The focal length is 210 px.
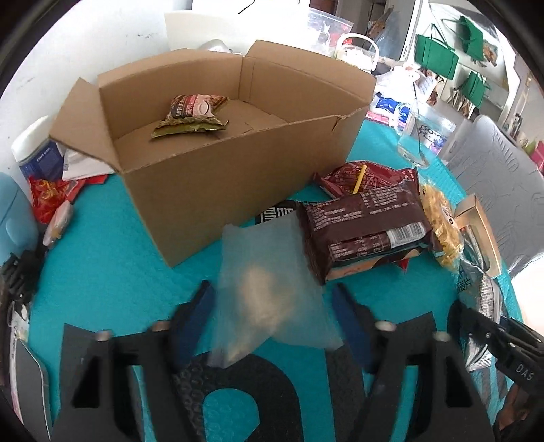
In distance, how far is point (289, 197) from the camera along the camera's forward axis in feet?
0.63

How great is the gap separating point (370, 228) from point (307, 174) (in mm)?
86

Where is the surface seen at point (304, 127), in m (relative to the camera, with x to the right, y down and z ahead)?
(0.021, -0.064, 0.118)

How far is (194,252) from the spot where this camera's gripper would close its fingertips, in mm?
59

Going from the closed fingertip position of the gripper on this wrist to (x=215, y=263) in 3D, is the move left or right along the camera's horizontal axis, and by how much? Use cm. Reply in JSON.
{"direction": "left", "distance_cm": 3.9}

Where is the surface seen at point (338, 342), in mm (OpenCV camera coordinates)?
(44, 74, 118)

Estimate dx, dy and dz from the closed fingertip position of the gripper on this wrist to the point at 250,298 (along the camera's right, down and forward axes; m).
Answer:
(-0.013, 0.008, -0.007)

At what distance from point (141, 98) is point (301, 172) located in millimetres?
243

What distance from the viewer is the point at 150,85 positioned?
198 millimetres

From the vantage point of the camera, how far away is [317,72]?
0.20 m

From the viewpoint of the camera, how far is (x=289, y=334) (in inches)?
4.66

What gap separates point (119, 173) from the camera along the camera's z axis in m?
0.07

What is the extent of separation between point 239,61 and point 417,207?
0.34 m

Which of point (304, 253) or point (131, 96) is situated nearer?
point (304, 253)

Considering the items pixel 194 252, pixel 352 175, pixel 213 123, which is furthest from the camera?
pixel 213 123

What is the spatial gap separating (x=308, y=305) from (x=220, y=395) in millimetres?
79

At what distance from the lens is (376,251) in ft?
0.36

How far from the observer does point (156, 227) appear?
0.10m

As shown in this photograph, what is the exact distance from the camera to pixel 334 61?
0.18m

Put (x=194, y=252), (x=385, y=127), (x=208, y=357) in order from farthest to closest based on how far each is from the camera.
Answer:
1. (x=385, y=127)
2. (x=194, y=252)
3. (x=208, y=357)

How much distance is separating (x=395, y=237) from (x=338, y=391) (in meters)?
0.10

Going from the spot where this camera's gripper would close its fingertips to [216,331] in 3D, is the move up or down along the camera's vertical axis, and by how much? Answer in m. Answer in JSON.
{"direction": "down", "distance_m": 0.028}

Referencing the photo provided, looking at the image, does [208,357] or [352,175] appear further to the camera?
[352,175]

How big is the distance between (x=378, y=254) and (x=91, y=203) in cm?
26.0

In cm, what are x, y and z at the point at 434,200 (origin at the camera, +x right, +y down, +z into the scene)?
(16.3, -3.0, 16.0)

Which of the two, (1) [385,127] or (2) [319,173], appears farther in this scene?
(1) [385,127]

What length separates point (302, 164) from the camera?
156 millimetres
